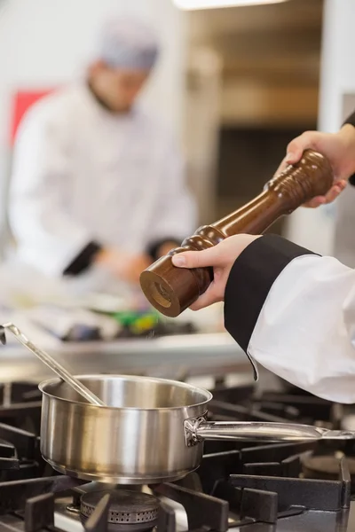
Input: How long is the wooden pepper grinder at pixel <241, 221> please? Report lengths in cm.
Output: close to 24.3 centimeters
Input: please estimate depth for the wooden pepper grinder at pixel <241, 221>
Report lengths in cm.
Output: Its depth is about 127.8 centimeters.
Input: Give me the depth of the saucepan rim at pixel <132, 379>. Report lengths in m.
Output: Its depth is about 1.344 meters.
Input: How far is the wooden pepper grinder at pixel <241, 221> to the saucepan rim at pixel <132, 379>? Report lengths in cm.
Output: Close to 22.2 centimeters.
